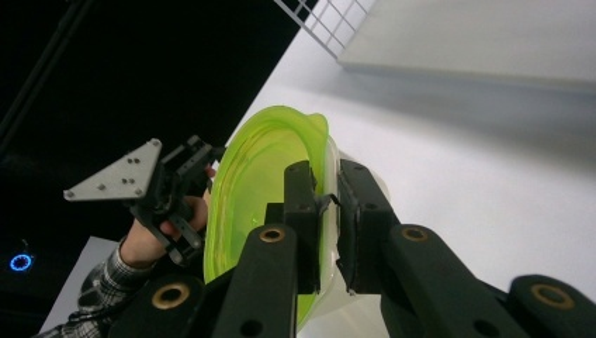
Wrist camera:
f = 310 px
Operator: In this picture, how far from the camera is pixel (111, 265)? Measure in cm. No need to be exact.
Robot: 40 cm, roughly.
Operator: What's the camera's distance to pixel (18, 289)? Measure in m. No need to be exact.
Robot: It's 1.17 m away.
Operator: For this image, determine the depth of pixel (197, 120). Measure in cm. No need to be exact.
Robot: Pixel (197, 120) sits about 120 cm away.
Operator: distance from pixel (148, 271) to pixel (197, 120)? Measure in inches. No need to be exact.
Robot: Best guess: 35 in.
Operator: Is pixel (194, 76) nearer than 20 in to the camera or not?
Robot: No.
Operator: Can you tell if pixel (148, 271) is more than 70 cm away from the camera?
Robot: No.
